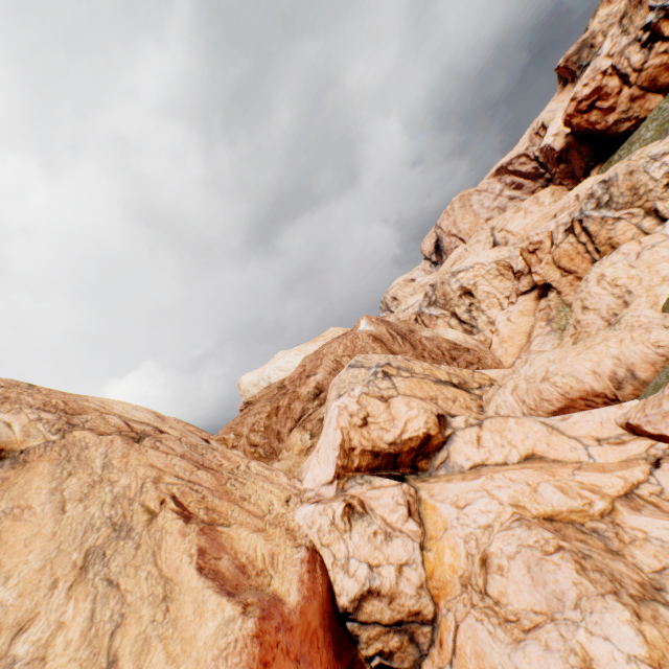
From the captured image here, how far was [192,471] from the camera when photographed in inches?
467

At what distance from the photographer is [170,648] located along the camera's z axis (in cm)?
596

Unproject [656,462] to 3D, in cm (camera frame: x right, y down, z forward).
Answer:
(847, 336, 878)

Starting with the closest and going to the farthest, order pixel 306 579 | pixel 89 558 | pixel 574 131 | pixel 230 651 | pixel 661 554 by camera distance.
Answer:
pixel 230 651, pixel 661 554, pixel 89 558, pixel 306 579, pixel 574 131

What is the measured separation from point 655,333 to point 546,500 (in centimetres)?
637

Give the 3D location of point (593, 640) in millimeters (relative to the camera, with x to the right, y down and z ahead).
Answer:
(4644, 5488, 6004)

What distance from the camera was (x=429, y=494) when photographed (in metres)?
11.2

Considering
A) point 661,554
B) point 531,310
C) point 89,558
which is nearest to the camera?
point 661,554

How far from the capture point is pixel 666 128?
42.0 metres

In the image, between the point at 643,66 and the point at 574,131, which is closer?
the point at 643,66

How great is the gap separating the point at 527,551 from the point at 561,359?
7606mm

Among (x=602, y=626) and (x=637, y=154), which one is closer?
(x=602, y=626)

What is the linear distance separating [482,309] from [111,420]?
145 feet

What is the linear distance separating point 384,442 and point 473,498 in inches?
149

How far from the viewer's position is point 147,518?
8805 mm

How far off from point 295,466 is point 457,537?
9720mm

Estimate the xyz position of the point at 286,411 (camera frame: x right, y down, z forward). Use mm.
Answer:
(-2946, 4759, 20719)

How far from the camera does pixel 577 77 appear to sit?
67.9 meters

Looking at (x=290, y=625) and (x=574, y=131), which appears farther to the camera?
(x=574, y=131)

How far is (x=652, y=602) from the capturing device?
617 cm

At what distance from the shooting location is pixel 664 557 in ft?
22.4

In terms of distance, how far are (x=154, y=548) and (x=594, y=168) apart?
81.1m

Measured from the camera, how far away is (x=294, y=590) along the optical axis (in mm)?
8516
